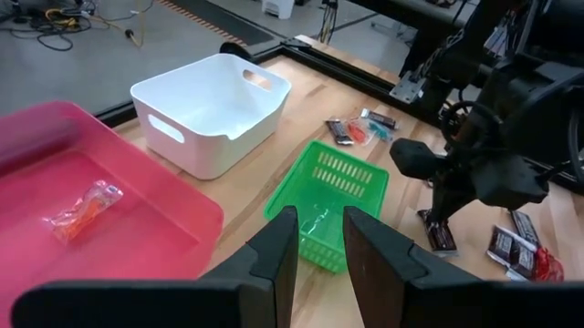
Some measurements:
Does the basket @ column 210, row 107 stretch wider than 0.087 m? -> Yep
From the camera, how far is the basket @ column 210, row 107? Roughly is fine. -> 0.49 m
